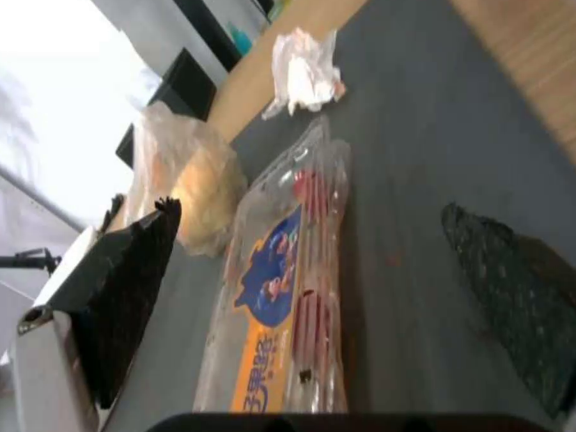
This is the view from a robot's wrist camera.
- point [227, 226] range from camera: 33.0 cm
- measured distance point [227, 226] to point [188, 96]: 40.5 cm
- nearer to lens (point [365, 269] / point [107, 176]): point [365, 269]
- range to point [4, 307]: 106.7 cm
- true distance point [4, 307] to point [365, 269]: 137.4 cm
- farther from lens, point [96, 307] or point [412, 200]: point [412, 200]
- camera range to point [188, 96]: 65.1 cm
